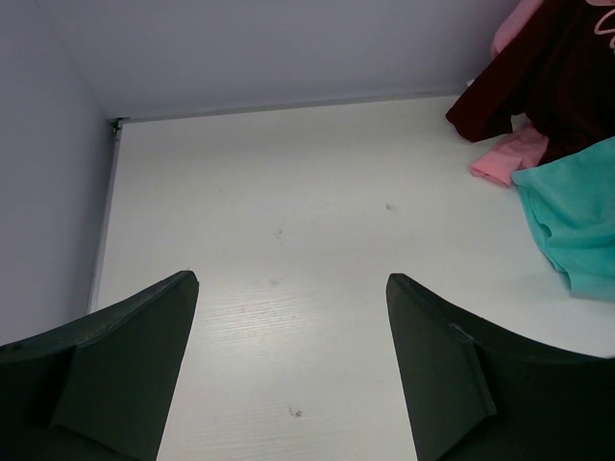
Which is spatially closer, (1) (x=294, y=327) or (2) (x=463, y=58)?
(1) (x=294, y=327)

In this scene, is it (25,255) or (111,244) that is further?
(111,244)

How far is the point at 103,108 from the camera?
0.731 metres

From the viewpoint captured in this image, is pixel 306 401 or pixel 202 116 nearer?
pixel 306 401

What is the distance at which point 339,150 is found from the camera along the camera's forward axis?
707mm

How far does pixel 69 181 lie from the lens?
59.1cm

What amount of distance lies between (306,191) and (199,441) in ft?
1.351

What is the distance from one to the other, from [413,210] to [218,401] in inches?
16.75

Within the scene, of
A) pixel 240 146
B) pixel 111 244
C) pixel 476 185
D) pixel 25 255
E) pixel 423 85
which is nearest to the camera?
pixel 25 255

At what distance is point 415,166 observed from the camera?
68.6cm

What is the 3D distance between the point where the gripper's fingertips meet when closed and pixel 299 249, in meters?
0.458

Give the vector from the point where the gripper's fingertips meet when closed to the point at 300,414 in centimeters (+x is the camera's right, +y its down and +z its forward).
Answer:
(0.1, 21.7, 34.2)

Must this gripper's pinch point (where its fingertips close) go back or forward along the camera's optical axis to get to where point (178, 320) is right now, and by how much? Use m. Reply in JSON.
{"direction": "back", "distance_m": 0.021}

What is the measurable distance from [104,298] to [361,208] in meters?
0.435

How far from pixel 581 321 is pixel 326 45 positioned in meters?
0.614

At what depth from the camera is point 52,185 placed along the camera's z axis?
0.547 m

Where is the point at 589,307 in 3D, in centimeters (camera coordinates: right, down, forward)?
(42.9, 10.7, 55.7)

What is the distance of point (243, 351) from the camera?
53.1 cm

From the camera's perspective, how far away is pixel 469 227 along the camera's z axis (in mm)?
625

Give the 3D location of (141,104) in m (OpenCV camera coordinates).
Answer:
(-0.320, -0.261, 0.737)

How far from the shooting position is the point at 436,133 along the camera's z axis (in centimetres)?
72.6

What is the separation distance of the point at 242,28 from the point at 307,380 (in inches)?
22.56

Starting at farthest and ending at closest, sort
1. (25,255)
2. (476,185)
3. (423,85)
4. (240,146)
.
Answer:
1. (423,85)
2. (240,146)
3. (476,185)
4. (25,255)

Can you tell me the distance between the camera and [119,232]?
0.625 meters

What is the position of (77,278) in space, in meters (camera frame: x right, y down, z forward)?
(-0.354, 0.065, 0.581)

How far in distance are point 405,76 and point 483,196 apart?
0.299 meters

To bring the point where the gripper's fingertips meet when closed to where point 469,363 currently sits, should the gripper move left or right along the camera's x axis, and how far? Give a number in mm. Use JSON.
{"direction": "right", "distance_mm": 38}
